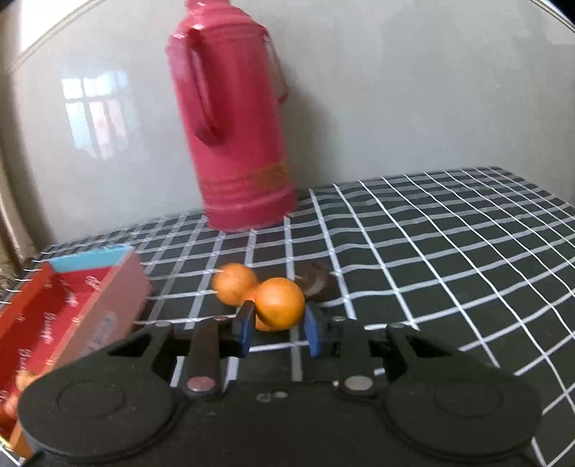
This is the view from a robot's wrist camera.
| distance the dark brown fruit located at <316, 283> to the small orange located at <234, 283> | 7 cm. |
| the red thermos flask located at <234, 119> / the black checked tablecloth located at <431, 259> distance | 27 cm. |
| camera distance the red thermos flask located at <234, 119> minus the black checked tablecloth located at <431, 259> | 6 cm. |
| camera depth of the small orange located at <234, 283> | 22 cm. |
| farthest of the surface at <239, 346> and the surface at <260, 355> | The surface at <260, 355>. |
| depth reading for the dark brown fruit located at <316, 283> | 21 cm. |
